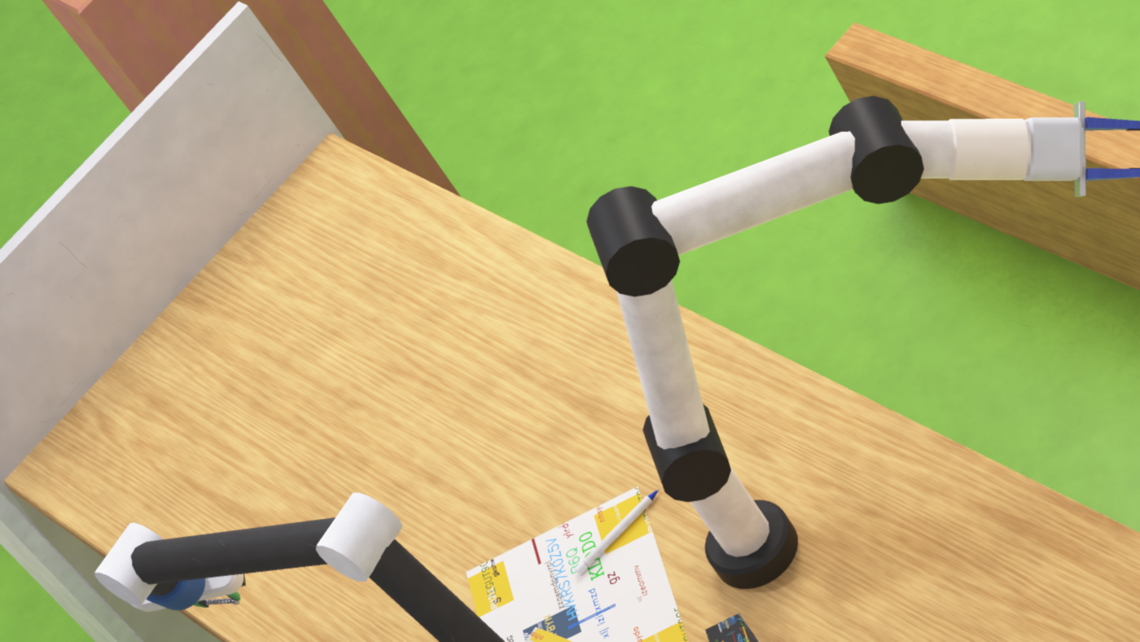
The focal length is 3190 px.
From the pen near (616, 532) to the spot at pixel (642, 251) it is 0.55 metres.
From the spot at pixel (265, 339) to the spot at pixel (747, 565) it is 0.86 metres.
From the spot at pixel (142, 614) to the spot at pixel (736, 481) it is 1.19 metres.
From the spot at pixel (753, 552) to the spot at pixel (462, 63) it is 2.46 metres.
